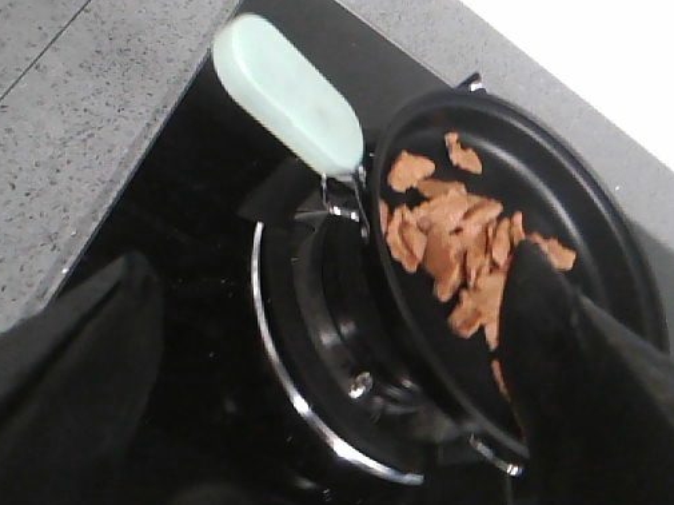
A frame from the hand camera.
Give me a length estimate for the pale handle at (263, 71). Measure in centimeters. A rough figure will do. 6 cm
Range to the pale handle at (263, 71)? Measure in centimeters. A rough figure will do. 20 cm
